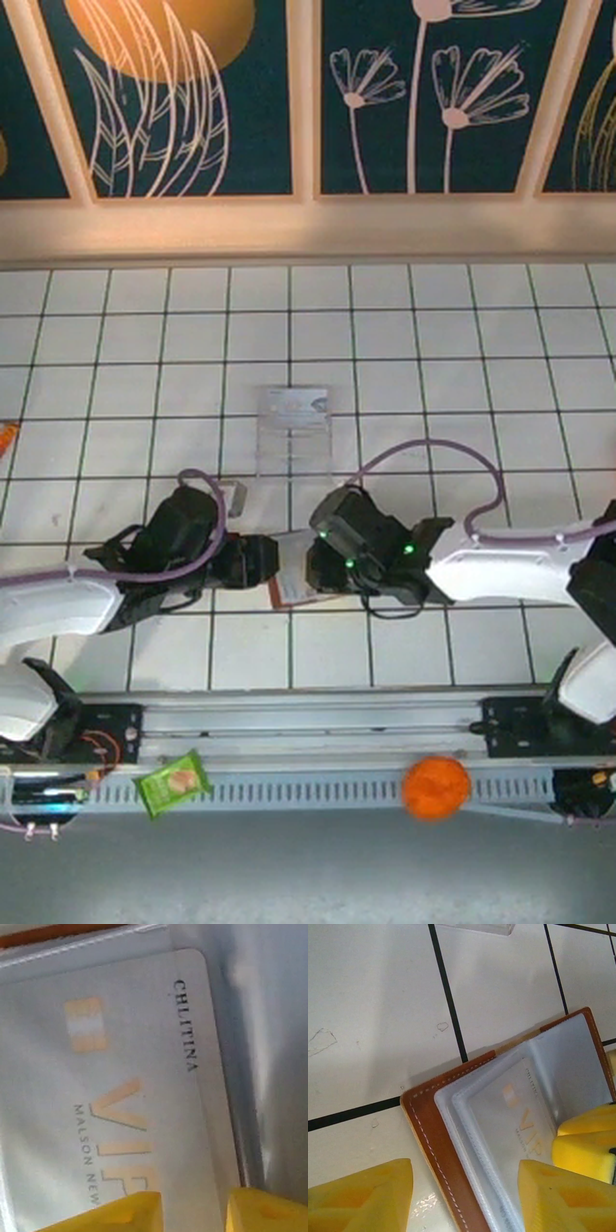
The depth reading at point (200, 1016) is 9.3 cm.
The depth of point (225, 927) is 9.4 cm.
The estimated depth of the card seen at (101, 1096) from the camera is 10.5 cm.
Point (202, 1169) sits 9.9 cm from the camera.
